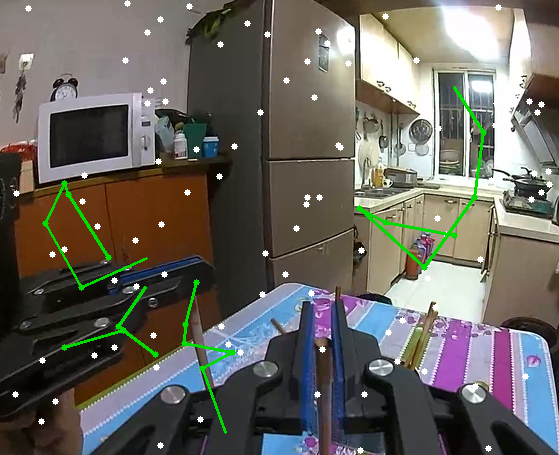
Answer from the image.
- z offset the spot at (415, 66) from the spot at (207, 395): 8.8 ft
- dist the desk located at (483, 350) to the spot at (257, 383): 2.1 ft
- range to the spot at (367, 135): 9.1 ft
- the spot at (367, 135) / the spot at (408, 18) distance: 4.1 ft
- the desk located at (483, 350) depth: 1.6 ft
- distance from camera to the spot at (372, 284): 6.4 ft
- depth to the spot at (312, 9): 3.2 ft
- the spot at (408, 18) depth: 6.0 ft
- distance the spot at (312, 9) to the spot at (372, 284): 5.6 ft
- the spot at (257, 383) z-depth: 0.2 ft
